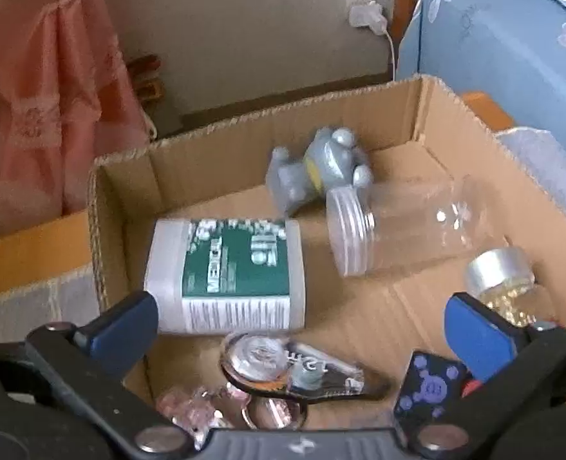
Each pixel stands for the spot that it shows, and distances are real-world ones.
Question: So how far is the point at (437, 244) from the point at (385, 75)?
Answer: roughly 1130 mm

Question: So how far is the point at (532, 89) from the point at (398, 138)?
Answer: roughly 506 mm

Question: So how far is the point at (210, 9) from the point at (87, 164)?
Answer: roughly 530 mm

